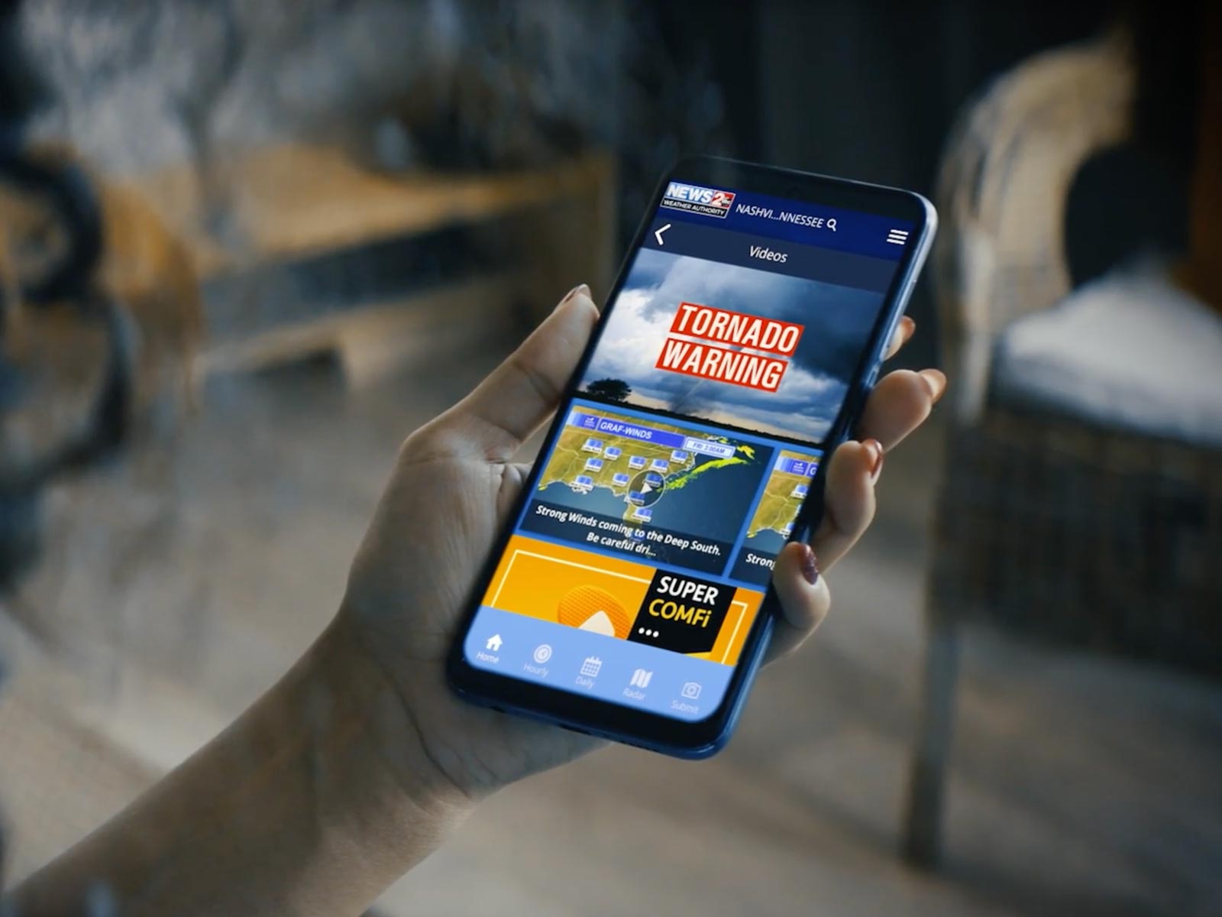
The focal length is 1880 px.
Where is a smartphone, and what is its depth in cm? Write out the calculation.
Position in the image: (692, 456)
Endpoints: (560, 720), (829, 177)
Size in the image = sqrt((829 - 560)^2 + (720 - 177)^2) = 606 px
True size: about 15.0 cm
Distance from the camera = focal length * true size / size in the image = 1880 * 15.0 / 606 = 46.5 cm
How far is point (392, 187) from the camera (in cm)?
57.7
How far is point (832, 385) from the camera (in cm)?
46.1
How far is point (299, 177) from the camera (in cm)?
56.6
